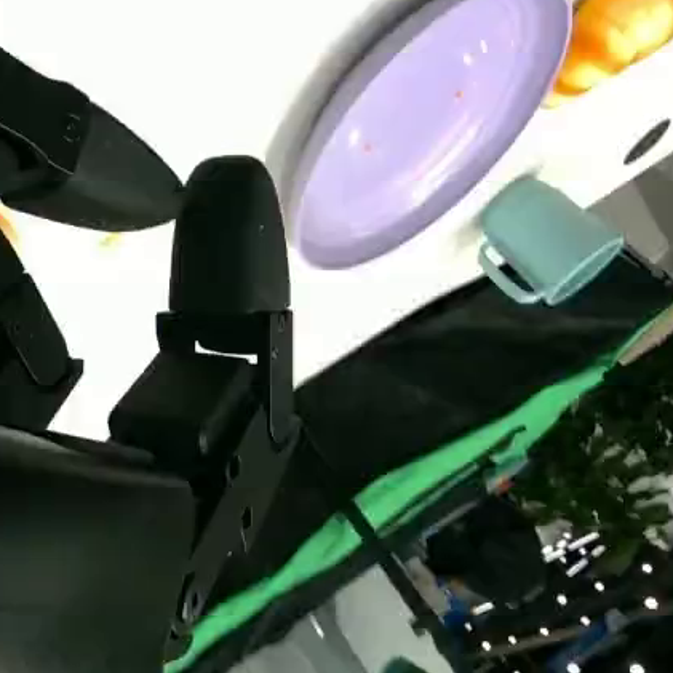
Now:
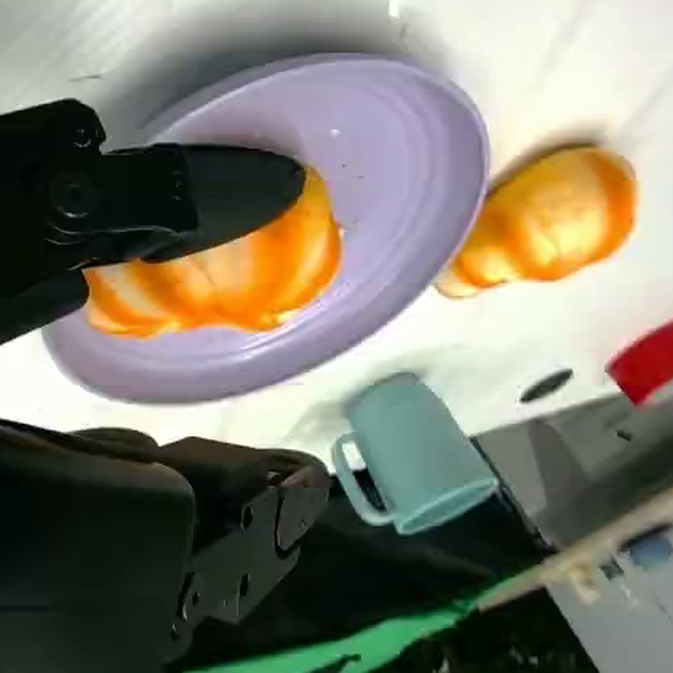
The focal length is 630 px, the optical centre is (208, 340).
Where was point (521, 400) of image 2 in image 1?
[627, 162]
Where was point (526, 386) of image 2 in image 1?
[630, 147]
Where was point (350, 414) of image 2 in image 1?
[483, 225]
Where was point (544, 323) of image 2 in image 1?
[633, 92]
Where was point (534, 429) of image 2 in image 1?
[643, 183]
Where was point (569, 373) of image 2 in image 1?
[667, 122]
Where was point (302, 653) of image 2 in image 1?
[477, 435]
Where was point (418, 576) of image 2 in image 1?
[561, 345]
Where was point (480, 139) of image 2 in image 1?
[563, 4]
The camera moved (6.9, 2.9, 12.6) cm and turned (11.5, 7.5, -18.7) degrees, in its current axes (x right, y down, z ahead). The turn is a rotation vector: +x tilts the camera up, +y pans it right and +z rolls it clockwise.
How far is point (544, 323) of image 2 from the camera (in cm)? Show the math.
Match in image 1: (633, 92)
Lens distortion: too large to triangulate
Depth ≈ 48.3 cm
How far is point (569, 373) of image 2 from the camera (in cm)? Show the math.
Match in image 1: (667, 122)
Lens distortion: too large to triangulate
Depth ≈ 61.9 cm
